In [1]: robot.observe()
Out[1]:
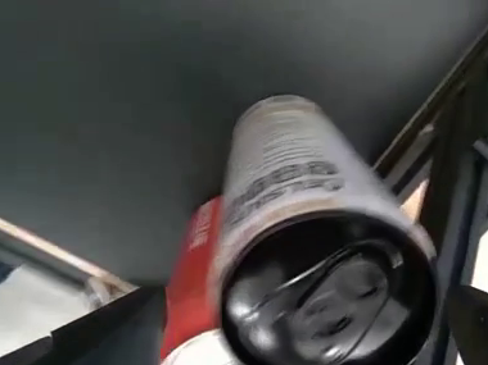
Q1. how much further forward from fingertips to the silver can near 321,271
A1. 0.5 cm

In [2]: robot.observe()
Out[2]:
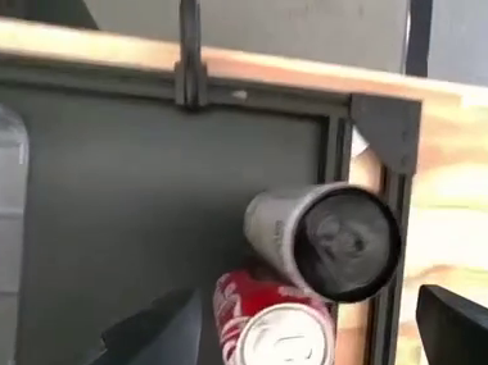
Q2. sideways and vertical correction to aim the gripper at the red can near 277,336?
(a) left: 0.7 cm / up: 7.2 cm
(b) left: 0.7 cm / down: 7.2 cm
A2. b

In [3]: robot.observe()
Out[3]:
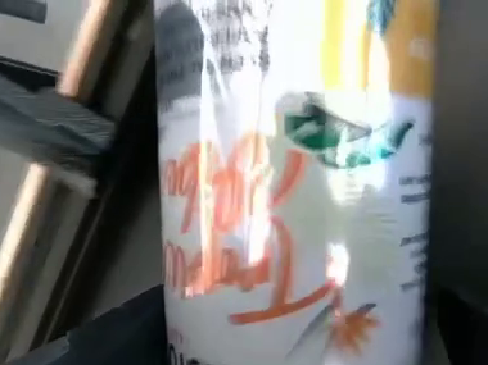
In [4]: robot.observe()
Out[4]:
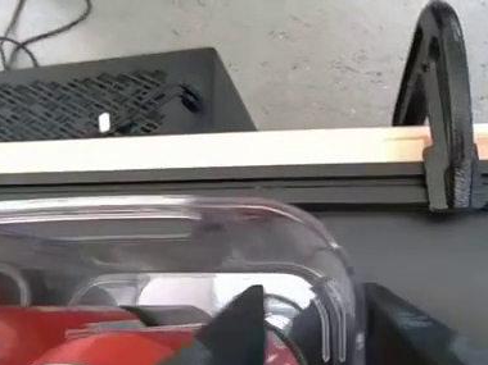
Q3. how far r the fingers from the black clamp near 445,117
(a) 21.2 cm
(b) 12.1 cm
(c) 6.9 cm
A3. b

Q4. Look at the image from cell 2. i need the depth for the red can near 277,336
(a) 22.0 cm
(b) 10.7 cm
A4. a

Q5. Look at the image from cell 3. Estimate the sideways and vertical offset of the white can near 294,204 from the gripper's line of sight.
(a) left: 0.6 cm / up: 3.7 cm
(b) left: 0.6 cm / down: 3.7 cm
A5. a

